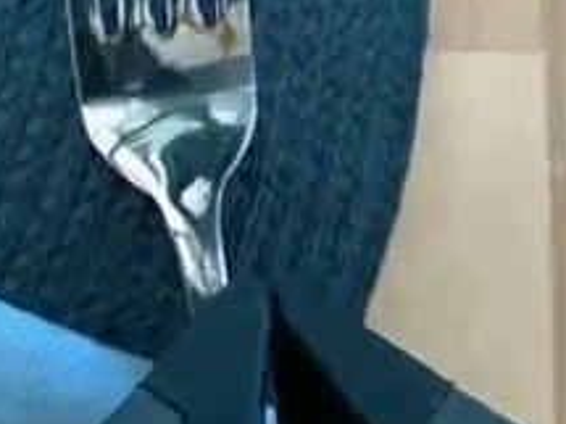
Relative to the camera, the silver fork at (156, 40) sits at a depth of 118 millimetres.
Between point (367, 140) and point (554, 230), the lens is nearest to point (367, 140).
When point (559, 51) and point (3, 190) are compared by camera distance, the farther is point (559, 51).
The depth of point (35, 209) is 114 millimetres.
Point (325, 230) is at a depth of 128 millimetres.
